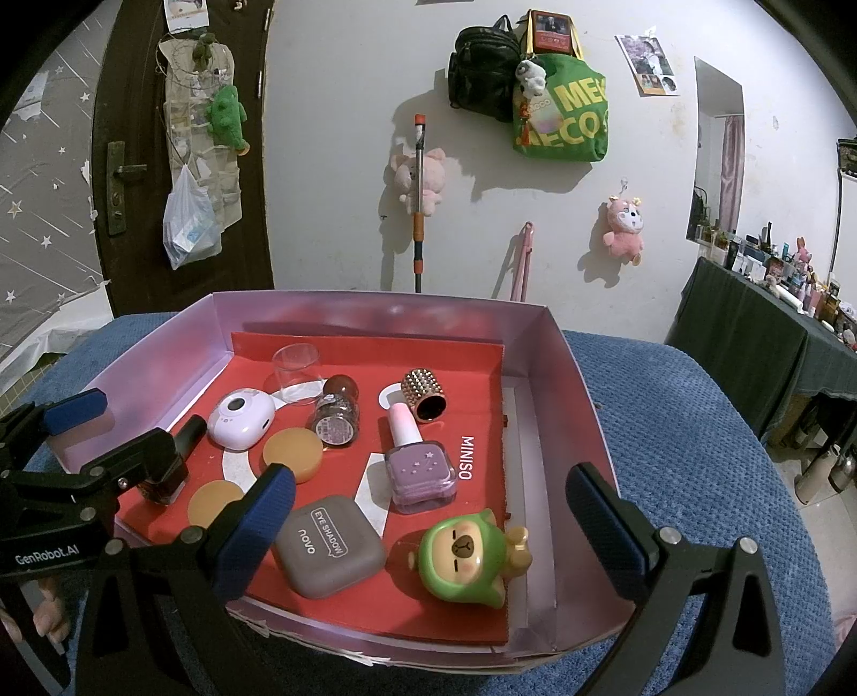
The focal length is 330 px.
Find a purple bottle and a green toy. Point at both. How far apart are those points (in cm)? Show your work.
Purple bottle: at (421, 472), depth: about 16.6 cm
Green toy: at (468, 557), depth: about 11.4 cm
Offset across the image: about 2.8 cm
Depth offset = 16.6 - 11.4 = 5.2 cm
Distance = sqrt(offset across the image^2 + depth offset^2) = sqrt(2.8^2 + 5.2^2) = 5.9 cm
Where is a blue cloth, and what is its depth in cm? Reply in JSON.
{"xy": [685, 455], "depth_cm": 19.3}
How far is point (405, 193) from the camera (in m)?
0.99
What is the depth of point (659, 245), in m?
1.00
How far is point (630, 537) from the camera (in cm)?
6.5
